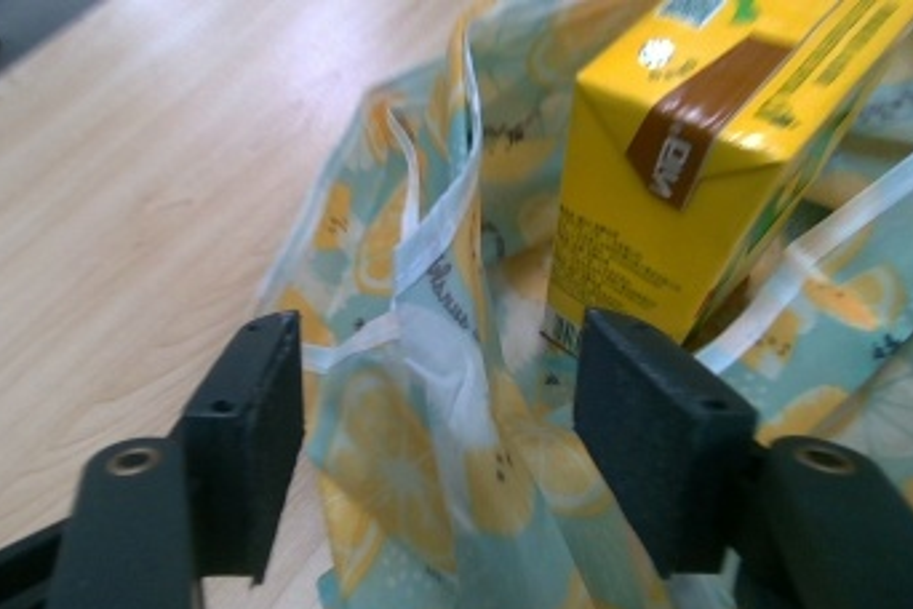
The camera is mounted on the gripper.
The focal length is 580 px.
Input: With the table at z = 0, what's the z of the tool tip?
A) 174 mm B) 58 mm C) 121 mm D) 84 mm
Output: D)
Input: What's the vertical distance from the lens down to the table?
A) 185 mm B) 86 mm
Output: A)
